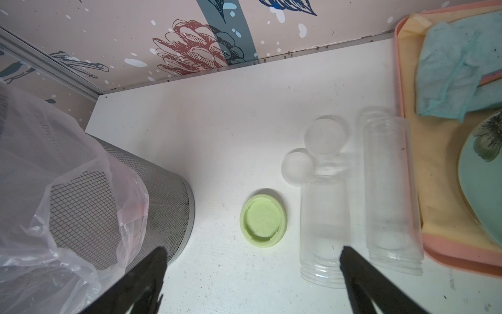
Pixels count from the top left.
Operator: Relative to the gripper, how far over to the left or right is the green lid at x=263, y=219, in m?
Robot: right 0.019 m
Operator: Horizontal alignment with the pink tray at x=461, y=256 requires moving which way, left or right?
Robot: right
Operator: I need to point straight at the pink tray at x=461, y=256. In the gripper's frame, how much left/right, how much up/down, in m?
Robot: right 0.253 m, then down 0.110 m
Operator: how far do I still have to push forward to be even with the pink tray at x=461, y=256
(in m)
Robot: roughly 0.079 m
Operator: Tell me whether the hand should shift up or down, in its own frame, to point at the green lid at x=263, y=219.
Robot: down
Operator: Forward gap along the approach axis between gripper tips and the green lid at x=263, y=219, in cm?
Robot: roughly 16.1 cm
